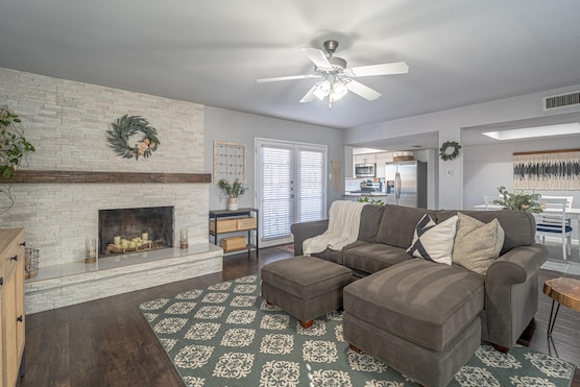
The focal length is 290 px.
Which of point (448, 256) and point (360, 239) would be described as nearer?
point (448, 256)

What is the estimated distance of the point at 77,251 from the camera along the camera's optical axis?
3.57 meters

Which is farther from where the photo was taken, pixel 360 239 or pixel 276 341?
pixel 360 239

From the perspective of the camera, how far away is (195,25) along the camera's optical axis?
2.21 metres

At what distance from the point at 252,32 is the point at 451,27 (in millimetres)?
1566

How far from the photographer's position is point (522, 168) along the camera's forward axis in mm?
6271

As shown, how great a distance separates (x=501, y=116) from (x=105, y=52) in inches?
197

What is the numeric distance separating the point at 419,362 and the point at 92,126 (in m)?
4.21

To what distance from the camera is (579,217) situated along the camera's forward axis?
13.5 feet

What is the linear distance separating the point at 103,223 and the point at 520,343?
15.3ft

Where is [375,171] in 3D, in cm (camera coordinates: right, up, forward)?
(285, 74, 940)

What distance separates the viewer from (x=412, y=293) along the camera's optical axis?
73.3 inches

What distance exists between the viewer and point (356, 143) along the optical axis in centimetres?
638

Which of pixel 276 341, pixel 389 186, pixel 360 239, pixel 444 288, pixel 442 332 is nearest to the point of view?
pixel 442 332

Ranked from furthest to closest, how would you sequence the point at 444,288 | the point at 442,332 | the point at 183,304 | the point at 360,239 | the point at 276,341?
the point at 360,239, the point at 183,304, the point at 276,341, the point at 444,288, the point at 442,332

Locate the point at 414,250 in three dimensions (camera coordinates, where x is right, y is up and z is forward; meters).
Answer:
(1.23, -0.56, 2.78)

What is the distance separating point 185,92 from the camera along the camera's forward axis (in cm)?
389

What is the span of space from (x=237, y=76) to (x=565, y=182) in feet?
22.5

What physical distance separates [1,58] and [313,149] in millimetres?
4640

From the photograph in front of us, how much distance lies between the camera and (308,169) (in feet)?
19.8

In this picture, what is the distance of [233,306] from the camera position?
9.61 ft

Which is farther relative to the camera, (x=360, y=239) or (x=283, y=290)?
(x=360, y=239)

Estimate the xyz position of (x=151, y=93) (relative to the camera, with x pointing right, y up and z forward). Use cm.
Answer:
(-190, 139, 396)
